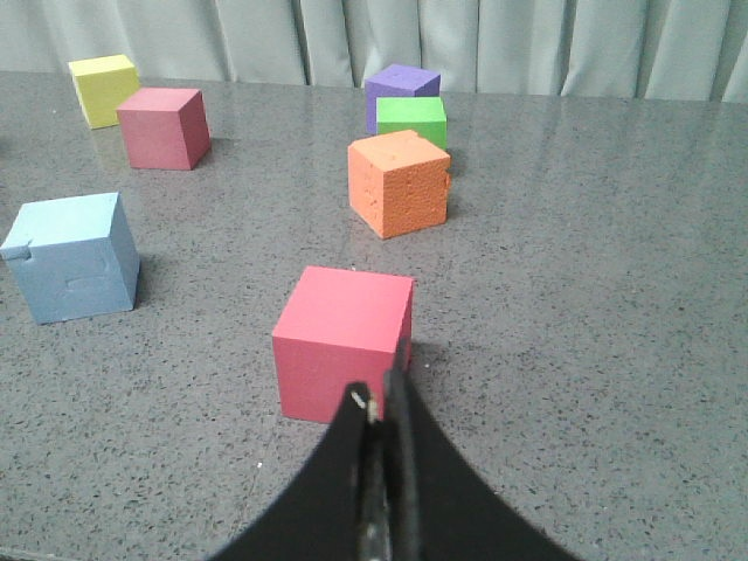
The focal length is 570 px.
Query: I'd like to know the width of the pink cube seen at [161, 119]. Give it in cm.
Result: Approximately 8.1 centimetres.
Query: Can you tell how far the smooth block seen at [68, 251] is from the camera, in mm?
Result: Approximately 356 millimetres.
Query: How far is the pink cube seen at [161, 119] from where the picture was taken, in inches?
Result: Approximately 21.1 inches.
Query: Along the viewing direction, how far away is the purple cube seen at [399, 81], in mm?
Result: Approximately 595 millimetres.
